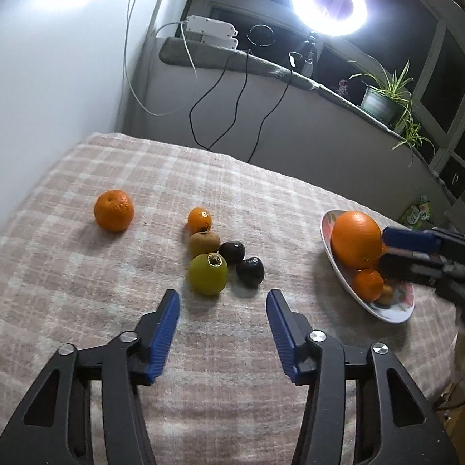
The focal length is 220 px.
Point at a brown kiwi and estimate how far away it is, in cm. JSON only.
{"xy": [204, 242], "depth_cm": 19.2}
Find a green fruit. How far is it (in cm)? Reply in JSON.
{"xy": [207, 274], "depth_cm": 16.5}
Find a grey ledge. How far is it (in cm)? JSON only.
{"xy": [264, 68], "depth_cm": 43.9}
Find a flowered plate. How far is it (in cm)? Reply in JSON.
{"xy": [391, 311], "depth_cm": 19.5}
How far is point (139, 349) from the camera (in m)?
0.07
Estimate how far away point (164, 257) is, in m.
0.19
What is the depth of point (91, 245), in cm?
17.1
